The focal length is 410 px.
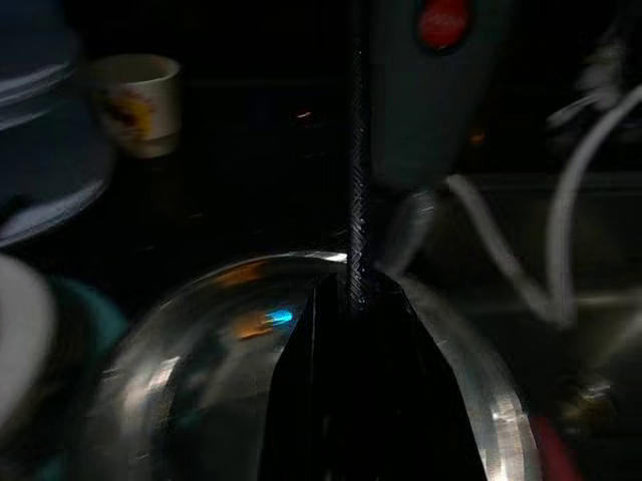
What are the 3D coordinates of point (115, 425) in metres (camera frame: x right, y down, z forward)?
(-0.073, 0.067, 0.142)

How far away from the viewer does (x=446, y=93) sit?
0.344 m

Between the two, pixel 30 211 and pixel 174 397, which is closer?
pixel 174 397

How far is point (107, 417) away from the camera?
0.143m

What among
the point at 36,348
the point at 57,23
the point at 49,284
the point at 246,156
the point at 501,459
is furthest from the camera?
the point at 246,156

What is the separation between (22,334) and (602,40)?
601 mm

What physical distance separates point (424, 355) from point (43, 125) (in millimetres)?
334

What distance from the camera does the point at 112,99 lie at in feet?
1.200

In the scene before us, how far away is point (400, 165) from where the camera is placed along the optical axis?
1.293 ft

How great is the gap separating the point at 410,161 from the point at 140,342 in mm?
295

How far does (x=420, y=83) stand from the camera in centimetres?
33.8

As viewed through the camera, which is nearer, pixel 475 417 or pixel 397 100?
pixel 475 417

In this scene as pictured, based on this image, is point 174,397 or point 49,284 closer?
point 174,397

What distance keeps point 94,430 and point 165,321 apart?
0.156 feet

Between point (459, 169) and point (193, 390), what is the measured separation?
0.397 m

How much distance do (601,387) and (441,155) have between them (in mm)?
393

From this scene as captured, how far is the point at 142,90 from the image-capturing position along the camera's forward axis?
367 mm

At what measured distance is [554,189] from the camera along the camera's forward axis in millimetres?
483

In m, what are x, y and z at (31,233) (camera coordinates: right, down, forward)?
(-0.219, -0.001, 0.304)

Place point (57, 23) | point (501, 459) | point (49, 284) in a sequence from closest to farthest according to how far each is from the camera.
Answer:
point (501, 459) < point (49, 284) < point (57, 23)

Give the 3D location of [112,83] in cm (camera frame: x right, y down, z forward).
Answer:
(-18.7, -13.6, 36.1)

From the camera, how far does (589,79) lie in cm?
46.8

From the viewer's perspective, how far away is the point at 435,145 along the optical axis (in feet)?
1.251
